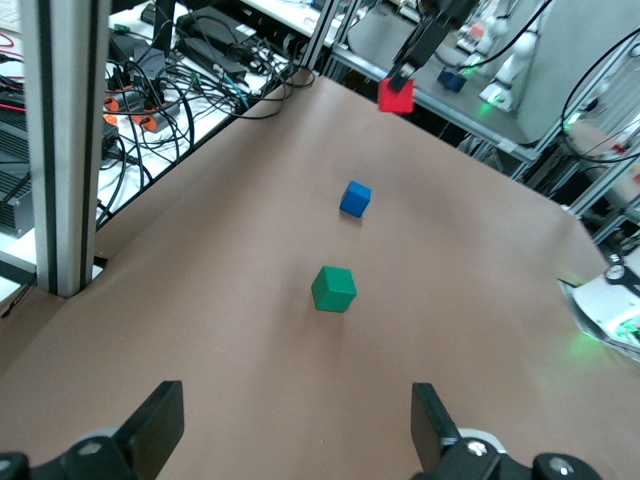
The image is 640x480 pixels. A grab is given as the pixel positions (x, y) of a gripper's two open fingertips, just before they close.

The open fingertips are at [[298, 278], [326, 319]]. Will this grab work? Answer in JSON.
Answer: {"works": false, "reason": "slips"}

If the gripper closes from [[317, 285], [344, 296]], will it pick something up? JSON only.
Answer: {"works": false, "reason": "too_narrow"}

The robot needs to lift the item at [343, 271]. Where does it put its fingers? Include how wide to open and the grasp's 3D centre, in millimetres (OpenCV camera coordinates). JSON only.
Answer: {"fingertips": [[310, 275], [355, 308]], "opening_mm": 89, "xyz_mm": [15, 75, 616]}

